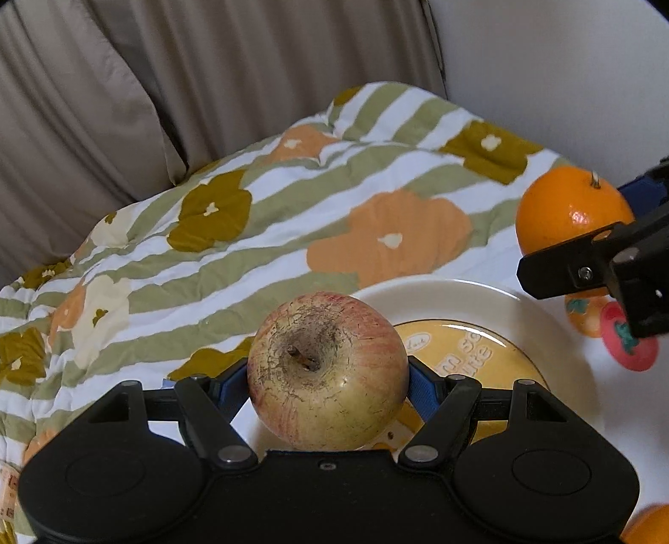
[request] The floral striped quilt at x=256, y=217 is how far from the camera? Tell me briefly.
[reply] The depth is 0.663 metres.
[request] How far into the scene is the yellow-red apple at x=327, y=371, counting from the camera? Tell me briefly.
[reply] It's 0.111 metres away.
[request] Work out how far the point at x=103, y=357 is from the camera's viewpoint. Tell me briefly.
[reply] It's 0.551 metres away.
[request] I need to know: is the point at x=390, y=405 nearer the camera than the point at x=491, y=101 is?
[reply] Yes.
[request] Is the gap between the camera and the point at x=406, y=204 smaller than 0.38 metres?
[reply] No.
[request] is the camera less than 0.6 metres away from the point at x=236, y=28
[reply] No.
